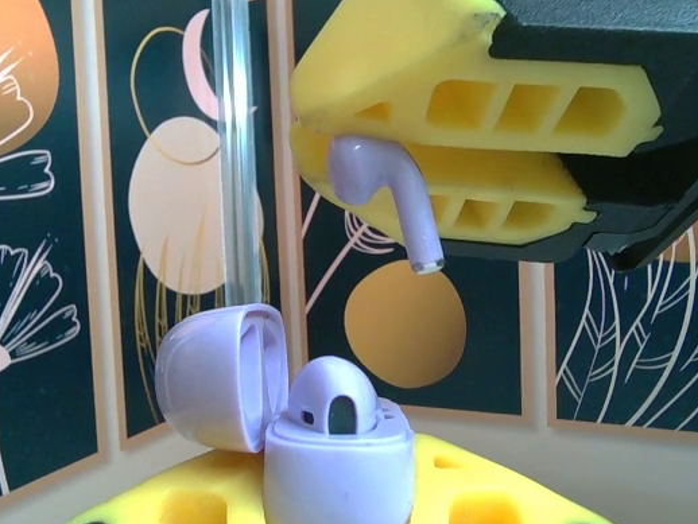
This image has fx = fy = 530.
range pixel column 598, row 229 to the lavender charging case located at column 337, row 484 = 91 millimetres
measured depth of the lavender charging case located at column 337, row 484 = 63 millimetres
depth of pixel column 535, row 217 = 123 millimetres
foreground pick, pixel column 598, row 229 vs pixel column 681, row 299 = Pixel column 598, row 229
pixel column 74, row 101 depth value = 577 millimetres
